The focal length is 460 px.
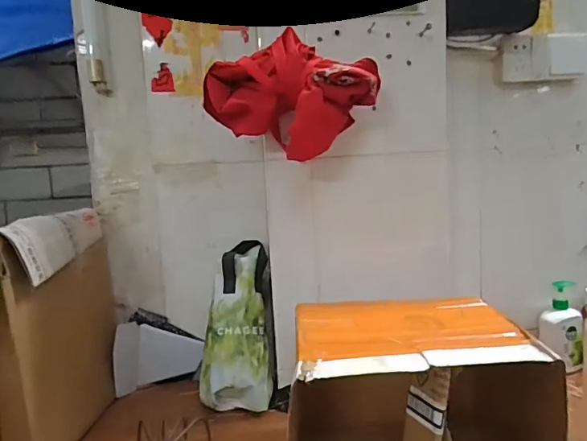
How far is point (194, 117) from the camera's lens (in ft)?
3.191

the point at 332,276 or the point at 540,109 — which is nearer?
the point at 332,276

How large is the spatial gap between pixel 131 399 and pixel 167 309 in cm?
19.6

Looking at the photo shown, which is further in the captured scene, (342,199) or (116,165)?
(116,165)

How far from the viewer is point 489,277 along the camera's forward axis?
3.443 feet

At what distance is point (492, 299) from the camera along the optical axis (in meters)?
1.049

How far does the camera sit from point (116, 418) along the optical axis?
87.2 cm

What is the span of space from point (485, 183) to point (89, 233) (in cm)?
84.0

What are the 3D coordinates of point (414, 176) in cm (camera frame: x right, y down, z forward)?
(23.2, -8.4, 88.9)

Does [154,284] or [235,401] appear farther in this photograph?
[154,284]

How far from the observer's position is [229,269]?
0.920 meters

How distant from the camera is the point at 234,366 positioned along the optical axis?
0.850 m

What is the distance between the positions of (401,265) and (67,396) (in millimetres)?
635

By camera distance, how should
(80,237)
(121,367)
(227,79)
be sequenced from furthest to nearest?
(121,367) → (80,237) → (227,79)

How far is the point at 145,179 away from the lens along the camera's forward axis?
1001mm

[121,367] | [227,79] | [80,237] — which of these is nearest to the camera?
[227,79]

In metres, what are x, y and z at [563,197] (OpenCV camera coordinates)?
(0.614, -0.052, 1.058)

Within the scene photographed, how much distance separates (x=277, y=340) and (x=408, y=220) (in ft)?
1.128

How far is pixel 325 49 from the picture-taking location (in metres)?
0.850

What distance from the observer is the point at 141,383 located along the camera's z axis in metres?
0.985

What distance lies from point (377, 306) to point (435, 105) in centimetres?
39.7

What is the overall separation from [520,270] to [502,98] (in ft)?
1.255

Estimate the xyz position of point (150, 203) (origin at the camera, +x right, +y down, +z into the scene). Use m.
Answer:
(-0.312, -0.038, 1.014)
